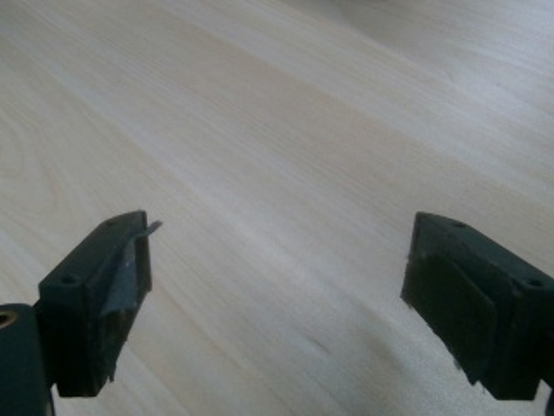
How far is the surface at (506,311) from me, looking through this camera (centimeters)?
I'd estimate 7 cm.

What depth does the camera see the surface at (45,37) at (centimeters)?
The surface at (45,37) sits about 22 cm away.

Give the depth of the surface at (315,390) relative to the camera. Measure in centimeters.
About 12 cm.

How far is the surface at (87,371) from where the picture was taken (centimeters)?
The surface at (87,371) sits about 6 cm away.

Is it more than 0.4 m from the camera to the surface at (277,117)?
No.

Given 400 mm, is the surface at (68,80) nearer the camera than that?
Yes.

